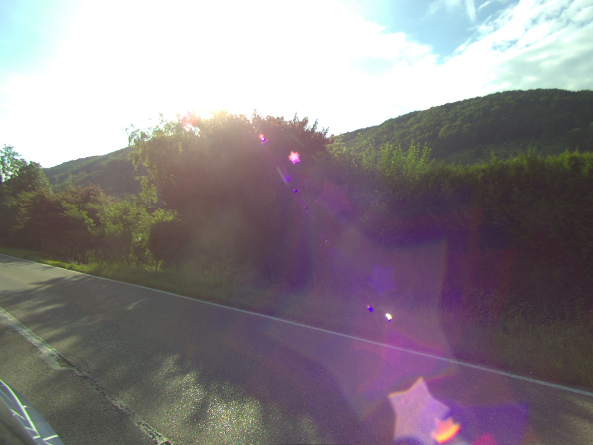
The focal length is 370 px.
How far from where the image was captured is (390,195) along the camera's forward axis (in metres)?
9.23

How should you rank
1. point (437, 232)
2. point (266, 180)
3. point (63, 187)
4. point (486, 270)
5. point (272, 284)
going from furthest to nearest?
point (63, 187), point (266, 180), point (272, 284), point (437, 232), point (486, 270)

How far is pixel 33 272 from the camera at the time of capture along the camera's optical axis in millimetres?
13489

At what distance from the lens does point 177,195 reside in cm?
1464

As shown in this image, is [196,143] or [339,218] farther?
[196,143]

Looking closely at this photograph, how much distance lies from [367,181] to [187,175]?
8.08 meters

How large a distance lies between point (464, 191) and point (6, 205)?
49214 mm

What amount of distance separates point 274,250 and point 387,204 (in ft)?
17.3

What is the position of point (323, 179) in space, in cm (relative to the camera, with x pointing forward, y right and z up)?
(1054, 79, 119)

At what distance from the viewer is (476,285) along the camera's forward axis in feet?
28.5

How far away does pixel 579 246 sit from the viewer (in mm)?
7424

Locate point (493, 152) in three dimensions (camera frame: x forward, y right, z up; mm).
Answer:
(8269, 4530, 1555)

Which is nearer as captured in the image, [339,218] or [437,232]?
[437,232]

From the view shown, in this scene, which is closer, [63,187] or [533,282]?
[533,282]

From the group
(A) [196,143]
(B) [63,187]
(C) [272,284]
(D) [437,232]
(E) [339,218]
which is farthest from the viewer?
(B) [63,187]

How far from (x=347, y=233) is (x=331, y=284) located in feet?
6.56

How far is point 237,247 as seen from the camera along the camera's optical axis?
15.1 metres

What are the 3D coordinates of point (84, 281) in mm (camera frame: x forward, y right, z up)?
(10860, -6025, -1642)

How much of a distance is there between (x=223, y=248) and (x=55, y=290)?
324 inches

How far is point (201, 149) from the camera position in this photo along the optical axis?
54.5 feet

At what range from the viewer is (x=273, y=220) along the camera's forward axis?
42.2 feet

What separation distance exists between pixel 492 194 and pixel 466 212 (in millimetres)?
770

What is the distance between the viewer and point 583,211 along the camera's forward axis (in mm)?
7062
